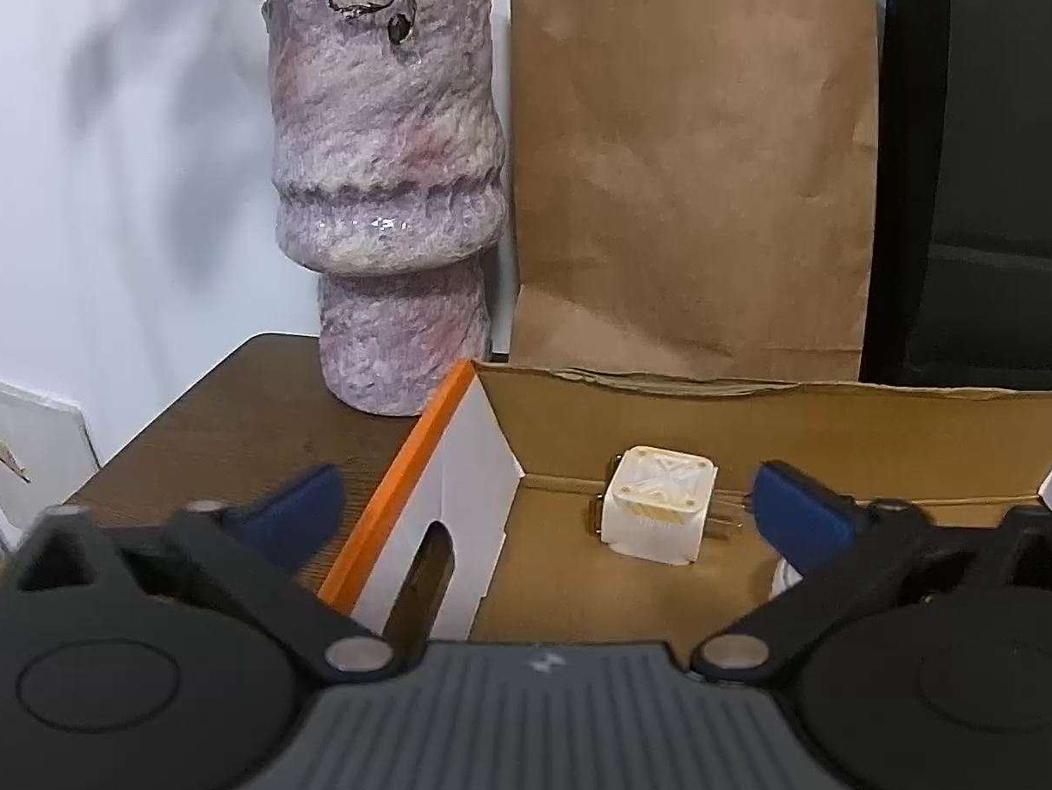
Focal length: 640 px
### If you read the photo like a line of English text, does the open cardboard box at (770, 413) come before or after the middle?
After

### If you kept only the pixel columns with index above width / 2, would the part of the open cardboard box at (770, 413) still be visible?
Yes

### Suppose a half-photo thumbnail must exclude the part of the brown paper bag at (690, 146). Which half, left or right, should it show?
Left

